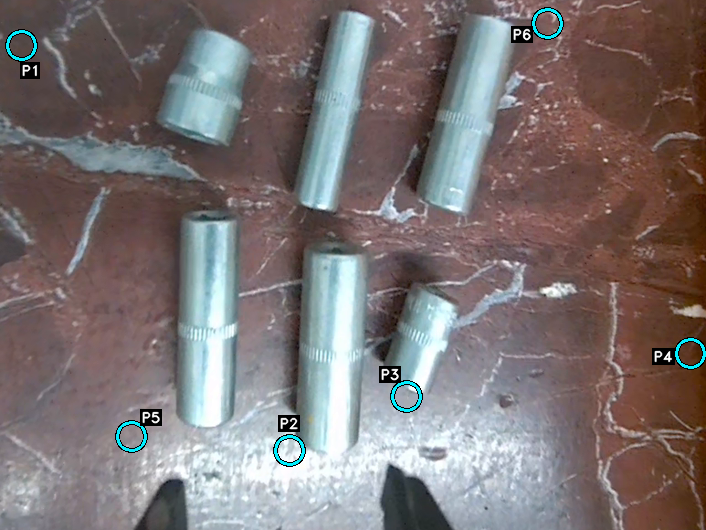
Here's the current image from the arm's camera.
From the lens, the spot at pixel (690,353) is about 21 centimeters away.
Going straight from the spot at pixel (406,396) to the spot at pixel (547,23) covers 11 centimeters.
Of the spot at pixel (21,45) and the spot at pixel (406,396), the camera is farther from the spot at pixel (406,396).
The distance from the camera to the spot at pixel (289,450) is 18 centimeters.
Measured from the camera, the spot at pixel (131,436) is 16 centimeters away.
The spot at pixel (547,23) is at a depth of 17 centimeters.
